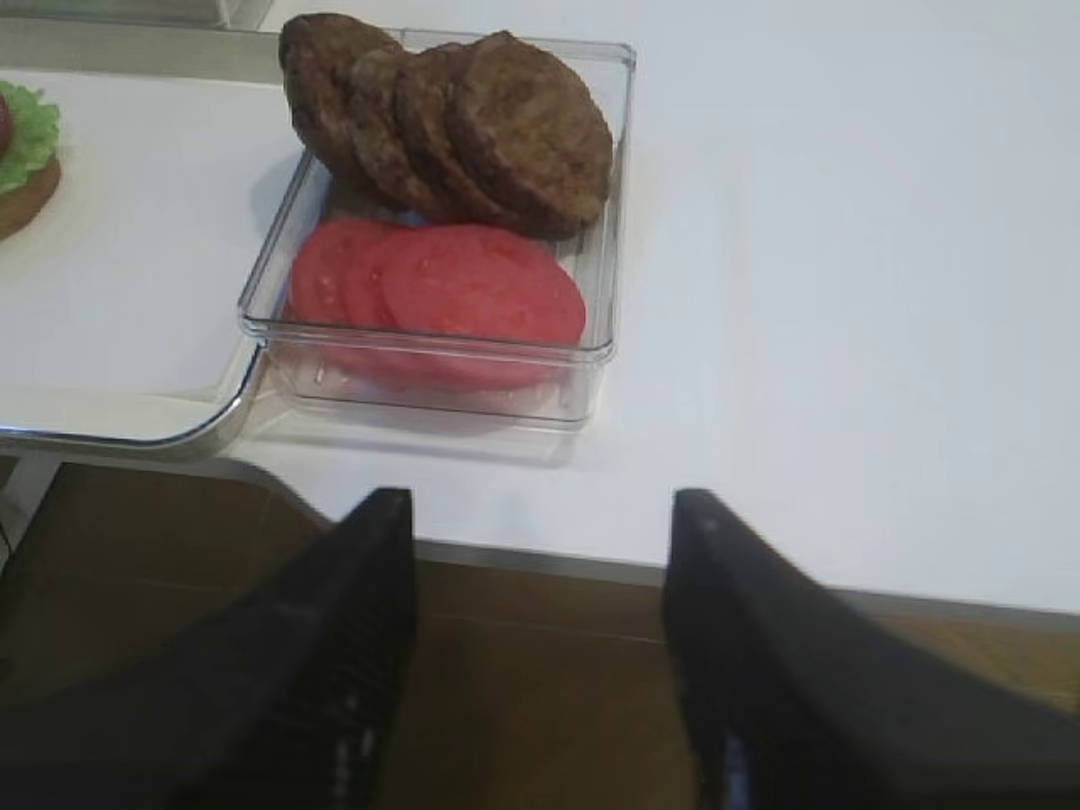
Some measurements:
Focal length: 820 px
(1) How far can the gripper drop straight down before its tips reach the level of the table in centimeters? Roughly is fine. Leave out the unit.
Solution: 14
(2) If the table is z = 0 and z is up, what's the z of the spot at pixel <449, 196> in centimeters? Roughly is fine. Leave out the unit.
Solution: 4
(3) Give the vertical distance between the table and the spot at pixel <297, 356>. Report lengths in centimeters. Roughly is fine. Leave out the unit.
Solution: 2
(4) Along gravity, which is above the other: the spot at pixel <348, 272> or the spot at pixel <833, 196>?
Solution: spot at pixel <348, 272>
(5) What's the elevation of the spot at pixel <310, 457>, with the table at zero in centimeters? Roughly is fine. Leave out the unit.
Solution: 0
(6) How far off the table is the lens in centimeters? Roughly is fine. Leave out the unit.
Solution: 26
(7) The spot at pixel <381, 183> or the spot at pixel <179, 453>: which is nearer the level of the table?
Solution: spot at pixel <179, 453>
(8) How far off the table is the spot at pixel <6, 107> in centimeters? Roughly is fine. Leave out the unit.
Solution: 3
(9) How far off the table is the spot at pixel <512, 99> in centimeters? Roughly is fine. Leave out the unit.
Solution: 5
